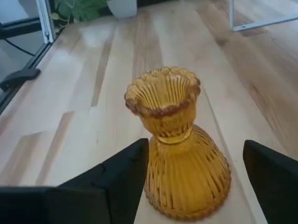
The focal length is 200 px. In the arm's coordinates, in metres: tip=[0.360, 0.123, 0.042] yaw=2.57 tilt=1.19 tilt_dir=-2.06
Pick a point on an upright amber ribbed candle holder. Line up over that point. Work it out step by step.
Upright amber ribbed candle holder: at (176, 149)
Where the gripper would land: (202, 172)
Gap right in the image ≈ -0.014 m
Gap up in the image ≈ 0.007 m
Image right, in the arm's axes = (cos(yaw), sin(yaw)) = (cos(2.57), sin(2.57)) = (-0.841, 0.541)
Image up, in the arm's axes = (-sin(yaw), cos(yaw)) = (-0.541, -0.841)
Move = gap right × image right + gap up × image up = -0.014 × (-0.841, 0.541) + 0.007 × (-0.541, -0.841) = (0.008, -0.013) m
Target = tip + move = (0.360, 0.123) + (0.008, -0.013) = (0.368, 0.110) m
Distance to move = √(0.008² + (-0.013)²) = 0.015 m
Already lined up (within 0.02 m)? 0.015 < 0.02, so yes
